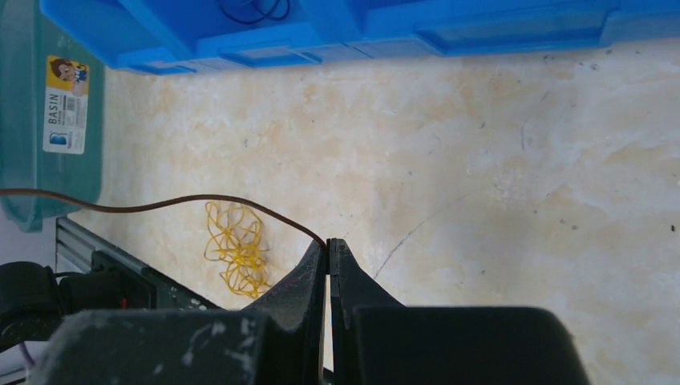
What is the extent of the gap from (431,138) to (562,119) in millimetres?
67

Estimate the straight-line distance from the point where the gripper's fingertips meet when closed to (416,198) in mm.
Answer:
87

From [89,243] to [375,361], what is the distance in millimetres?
683

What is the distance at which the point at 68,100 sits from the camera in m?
0.465

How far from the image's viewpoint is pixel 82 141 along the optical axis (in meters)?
0.488

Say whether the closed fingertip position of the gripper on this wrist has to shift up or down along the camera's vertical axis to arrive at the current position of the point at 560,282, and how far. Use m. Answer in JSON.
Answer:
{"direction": "down", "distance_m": 0.023}

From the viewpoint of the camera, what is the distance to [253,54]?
0.237 m

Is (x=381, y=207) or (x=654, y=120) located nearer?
(x=654, y=120)

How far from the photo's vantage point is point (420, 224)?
21.5 cm

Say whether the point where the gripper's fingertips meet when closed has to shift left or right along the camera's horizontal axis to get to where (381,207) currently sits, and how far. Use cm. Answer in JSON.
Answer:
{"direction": "right", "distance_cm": 3.1}

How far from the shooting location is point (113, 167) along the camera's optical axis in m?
0.500

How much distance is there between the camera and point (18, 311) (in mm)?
366

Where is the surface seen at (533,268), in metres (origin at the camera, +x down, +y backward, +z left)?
(0.038, -0.178, -0.100)

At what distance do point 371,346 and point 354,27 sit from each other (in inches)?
6.50

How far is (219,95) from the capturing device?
1.105ft

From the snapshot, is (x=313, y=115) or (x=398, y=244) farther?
(x=313, y=115)

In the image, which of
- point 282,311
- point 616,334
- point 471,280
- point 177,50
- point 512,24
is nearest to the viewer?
point 282,311

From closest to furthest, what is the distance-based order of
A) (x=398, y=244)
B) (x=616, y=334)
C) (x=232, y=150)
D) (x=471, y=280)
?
(x=616, y=334)
(x=471, y=280)
(x=398, y=244)
(x=232, y=150)

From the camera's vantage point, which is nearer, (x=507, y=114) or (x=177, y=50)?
(x=507, y=114)

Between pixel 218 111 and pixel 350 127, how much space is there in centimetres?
16.1

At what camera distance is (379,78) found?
22.9 cm

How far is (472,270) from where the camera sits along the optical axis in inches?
7.74

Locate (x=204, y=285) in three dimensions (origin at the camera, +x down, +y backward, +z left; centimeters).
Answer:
(9.5, -36.4, 14.3)

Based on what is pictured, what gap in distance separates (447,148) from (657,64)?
9.7 centimetres

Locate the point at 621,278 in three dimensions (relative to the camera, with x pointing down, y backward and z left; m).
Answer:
(0.038, -0.156, -0.128)

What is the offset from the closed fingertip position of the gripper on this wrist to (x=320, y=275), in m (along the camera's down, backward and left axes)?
(0.003, 0.049, 0.002)
